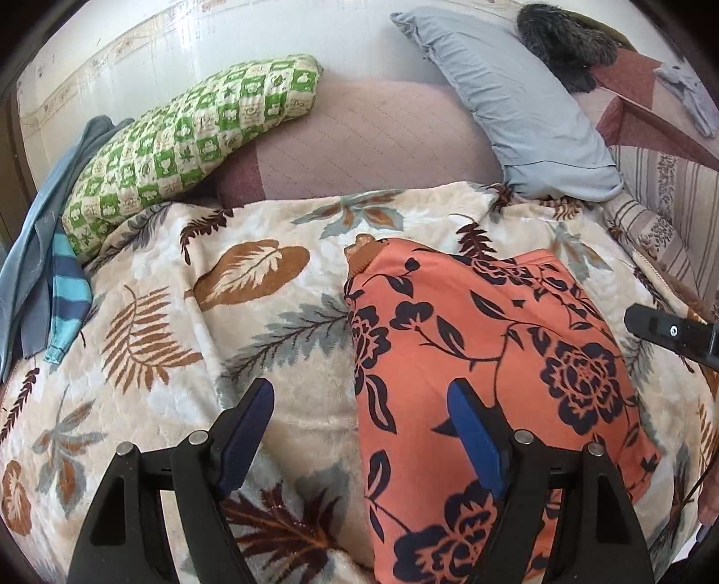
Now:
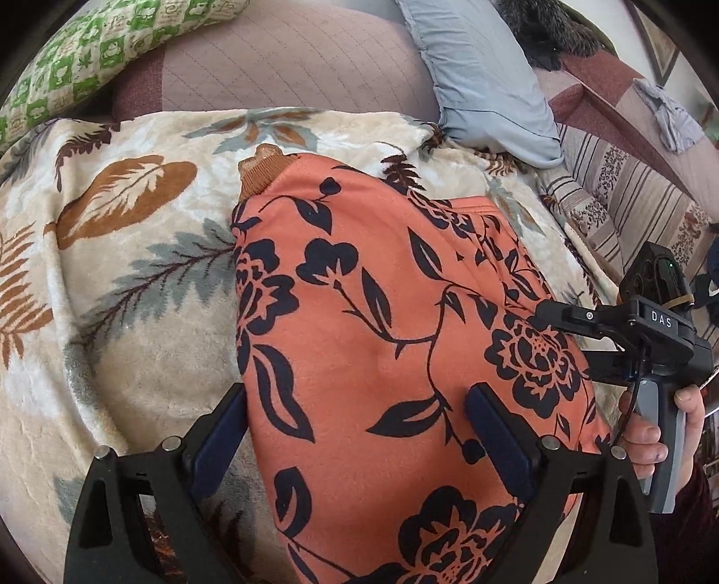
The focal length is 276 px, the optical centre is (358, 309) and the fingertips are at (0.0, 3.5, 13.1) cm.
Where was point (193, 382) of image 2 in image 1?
[317, 406]
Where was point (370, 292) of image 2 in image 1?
[444, 330]
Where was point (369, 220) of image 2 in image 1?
[440, 286]
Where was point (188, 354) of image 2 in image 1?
[314, 388]
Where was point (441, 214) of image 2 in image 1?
[501, 273]
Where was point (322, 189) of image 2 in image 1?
[406, 267]
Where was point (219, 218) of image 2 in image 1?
[333, 293]
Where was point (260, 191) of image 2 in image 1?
[362, 270]
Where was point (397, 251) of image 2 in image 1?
[462, 304]
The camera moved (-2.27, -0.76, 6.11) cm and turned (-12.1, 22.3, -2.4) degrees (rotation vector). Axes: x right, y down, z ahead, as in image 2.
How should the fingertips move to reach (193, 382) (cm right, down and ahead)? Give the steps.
Same point in image 1: (317, 406)
Lens distortion: too large to triangulate
Depth ~ 12.0 cm
Right of the camera ~ -8.5 cm
Down from the camera ~ 3.8 cm
Offset = (right, down, depth) - fingertips = (-8.5, 3.8, 12.0) - (0.0, 3.5, 13.1) = (-8.5, 0.3, -1.1) cm
Would closing now pinch that exact spot? no
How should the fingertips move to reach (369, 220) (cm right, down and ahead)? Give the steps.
Same point in image 1: (440, 286)
Lens distortion: small
Without the rotation = (440, 286) rotated by (12.1, -22.3, 2.4) degrees = (333, 228)
Disparity in x = 333 - 369 = -36 px
Pixels from centre = 333 - 358 = -25 px
Depth = (focal length * move right - pixels from centre * move ahead) / disparity = (276 * (-2.27) - (-25) * 6.11) / (-36) = (-626.52 - (-152.75)) / (-36) = -473.77 / (-36) = 13.2 cm
Right of the camera ~ 0.6 cm
Down from the camera ~ -4.4 cm
Offset = (right, down, depth) - fingertips = (0.6, -4.4, 13.2) - (0.0, 3.5, 13.1) = (0.6, -7.9, 0.1) cm
Would closing now pinch that exact spot? no
